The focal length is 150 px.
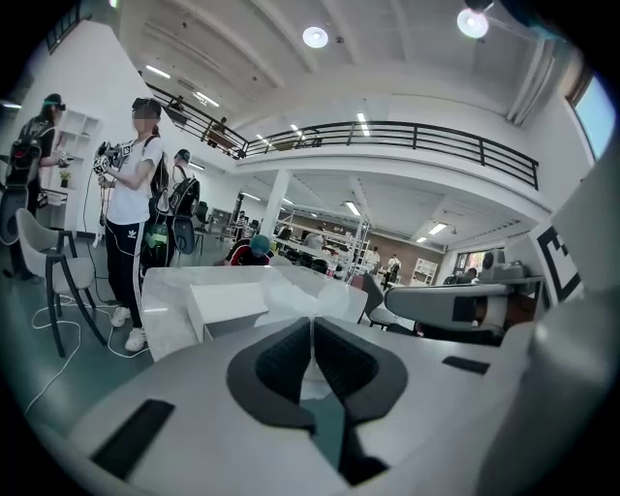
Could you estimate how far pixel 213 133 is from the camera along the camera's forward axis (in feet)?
10.816

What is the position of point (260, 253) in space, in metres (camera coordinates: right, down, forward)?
(-0.485, 0.050, 1.391)

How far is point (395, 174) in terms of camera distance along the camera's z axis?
1971 mm

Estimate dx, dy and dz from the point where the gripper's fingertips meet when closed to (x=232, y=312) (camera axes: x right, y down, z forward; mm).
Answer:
(-186, 95, 188)

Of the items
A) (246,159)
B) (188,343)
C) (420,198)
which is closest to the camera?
(188,343)

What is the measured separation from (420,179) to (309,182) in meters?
3.201

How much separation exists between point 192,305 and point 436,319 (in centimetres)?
43.2

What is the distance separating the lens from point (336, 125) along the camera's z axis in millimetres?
2660

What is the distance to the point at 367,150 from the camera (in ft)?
6.819

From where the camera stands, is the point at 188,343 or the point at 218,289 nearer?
the point at 188,343

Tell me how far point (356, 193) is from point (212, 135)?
470.5cm

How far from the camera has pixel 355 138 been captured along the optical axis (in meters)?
2.597

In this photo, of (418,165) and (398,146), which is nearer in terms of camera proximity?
(418,165)

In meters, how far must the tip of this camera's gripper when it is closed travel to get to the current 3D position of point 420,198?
3.923

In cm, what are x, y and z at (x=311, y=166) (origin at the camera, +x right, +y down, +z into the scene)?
(3.8, -167.5, 275.2)

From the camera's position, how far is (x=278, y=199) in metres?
3.223

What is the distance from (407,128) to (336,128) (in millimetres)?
1554

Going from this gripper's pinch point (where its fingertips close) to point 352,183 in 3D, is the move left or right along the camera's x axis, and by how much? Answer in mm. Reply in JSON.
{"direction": "right", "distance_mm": 999}

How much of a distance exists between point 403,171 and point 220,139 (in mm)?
5136

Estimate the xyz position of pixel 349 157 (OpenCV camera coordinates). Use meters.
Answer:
(0.711, -1.633, 2.335)

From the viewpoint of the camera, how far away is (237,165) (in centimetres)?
413.1

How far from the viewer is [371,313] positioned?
1309 mm

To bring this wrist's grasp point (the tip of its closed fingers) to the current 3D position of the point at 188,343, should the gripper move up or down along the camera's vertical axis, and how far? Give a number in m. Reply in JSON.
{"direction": "down", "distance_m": 0.151}

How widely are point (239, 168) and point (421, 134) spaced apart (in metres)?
4.924

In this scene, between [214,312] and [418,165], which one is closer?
[214,312]

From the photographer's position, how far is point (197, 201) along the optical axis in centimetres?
142.0

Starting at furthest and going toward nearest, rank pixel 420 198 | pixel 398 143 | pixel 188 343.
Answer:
pixel 420 198 → pixel 398 143 → pixel 188 343
